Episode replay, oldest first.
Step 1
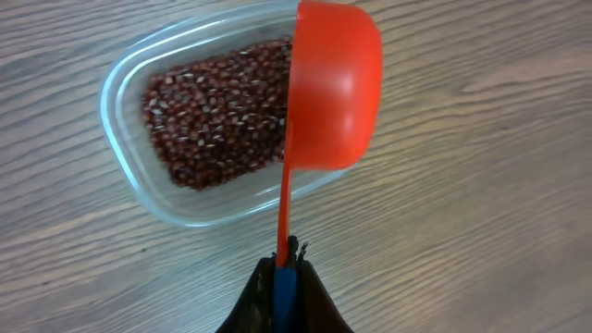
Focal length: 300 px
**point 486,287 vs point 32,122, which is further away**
Point 486,287

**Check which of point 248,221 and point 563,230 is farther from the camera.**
Point 563,230

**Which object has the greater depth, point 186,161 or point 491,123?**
Point 491,123

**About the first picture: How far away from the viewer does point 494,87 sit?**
31.4 centimetres

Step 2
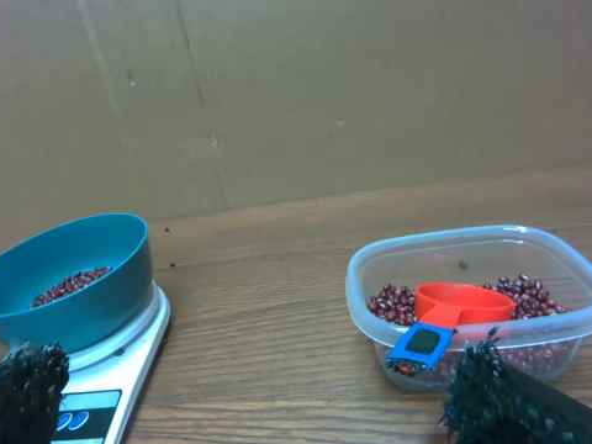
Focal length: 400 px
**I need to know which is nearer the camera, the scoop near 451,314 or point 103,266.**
The scoop near 451,314

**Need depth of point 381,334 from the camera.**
25.6 centimetres

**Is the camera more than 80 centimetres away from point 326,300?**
No

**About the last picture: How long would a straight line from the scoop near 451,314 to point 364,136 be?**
37.1 centimetres

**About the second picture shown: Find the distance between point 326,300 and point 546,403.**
33.3 centimetres

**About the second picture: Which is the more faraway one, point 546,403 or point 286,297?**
Point 286,297

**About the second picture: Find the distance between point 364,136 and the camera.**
58.4 centimetres

